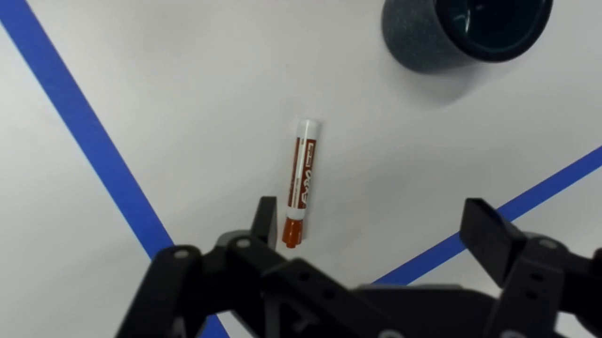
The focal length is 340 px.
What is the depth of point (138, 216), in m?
0.301
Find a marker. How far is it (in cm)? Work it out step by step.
Position in the image: (301, 183)
Edges: (290, 247), (310, 119)
Size in the image = √((310 - 290)² + (247 - 119)²) = 130 px
Real size ≈ 12.1 cm
Distance from the camera = focal length · real size / size in the image = 340 · 12.1 / 130 = 31.6 cm
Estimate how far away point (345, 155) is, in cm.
33.7
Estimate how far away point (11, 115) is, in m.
0.269
